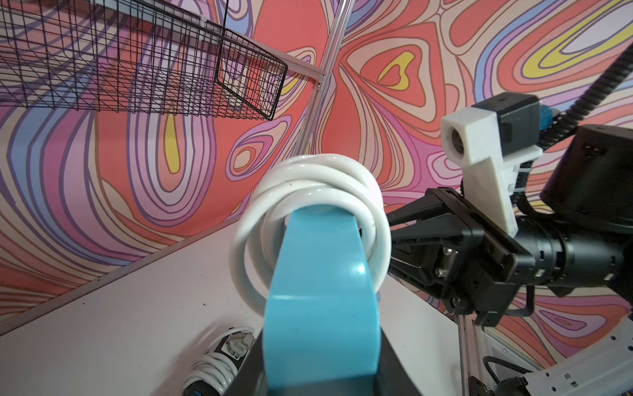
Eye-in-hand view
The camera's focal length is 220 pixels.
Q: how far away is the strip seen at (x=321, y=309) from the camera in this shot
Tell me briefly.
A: It's 59 mm away.
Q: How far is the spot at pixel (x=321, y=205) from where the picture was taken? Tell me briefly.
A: It's 106 mm away.
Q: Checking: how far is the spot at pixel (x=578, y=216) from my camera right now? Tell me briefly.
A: Close to 171 mm.
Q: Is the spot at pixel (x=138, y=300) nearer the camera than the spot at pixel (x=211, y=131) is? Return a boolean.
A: True
